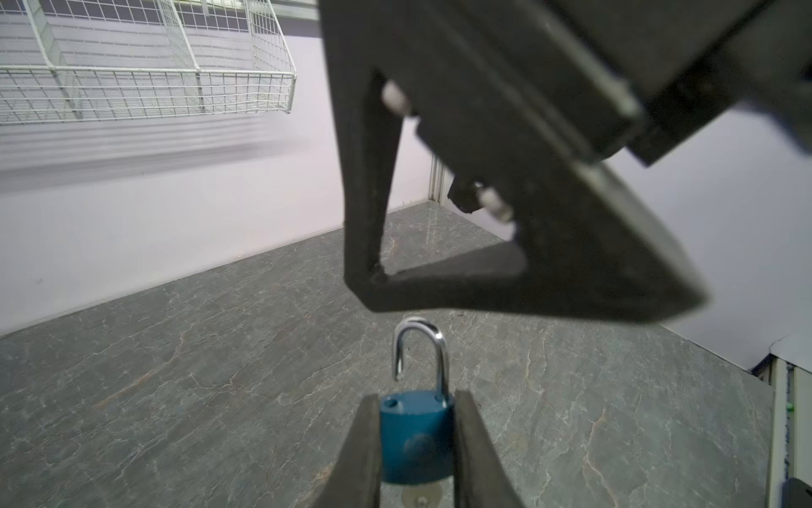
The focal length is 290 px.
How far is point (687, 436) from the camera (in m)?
0.34
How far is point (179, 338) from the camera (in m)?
0.40
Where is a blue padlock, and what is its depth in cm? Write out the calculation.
Location: (415, 413)
Edge pixels: (381, 400), (453, 400)
Span in the image = 453 - 381 = 72 px
Physical span ≈ 2.1 cm
Distance from the camera = focal length · physical span / span in the image = 290 · 2.1 / 72 = 8.5 cm
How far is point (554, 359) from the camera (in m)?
0.41
